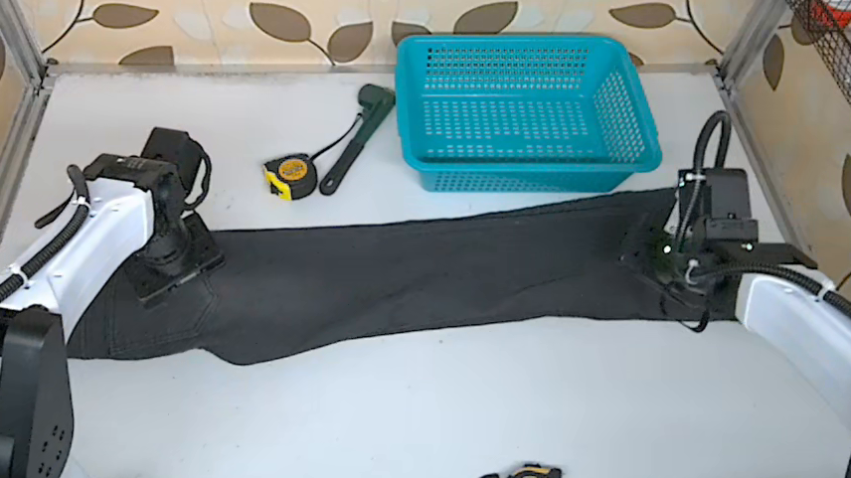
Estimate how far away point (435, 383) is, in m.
0.92
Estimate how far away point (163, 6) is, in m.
1.17
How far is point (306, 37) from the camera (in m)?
1.22
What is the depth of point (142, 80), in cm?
121.8
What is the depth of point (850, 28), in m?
0.84
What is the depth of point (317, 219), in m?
1.07
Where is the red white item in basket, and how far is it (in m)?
(839, 12), 0.823 m
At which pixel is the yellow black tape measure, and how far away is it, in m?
(290, 178), 1.054 m
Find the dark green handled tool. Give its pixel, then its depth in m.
(375, 100), 1.169 m
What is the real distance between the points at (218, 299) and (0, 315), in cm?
46.8
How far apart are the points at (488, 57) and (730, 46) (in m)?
0.43
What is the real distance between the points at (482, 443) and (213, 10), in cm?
74.9
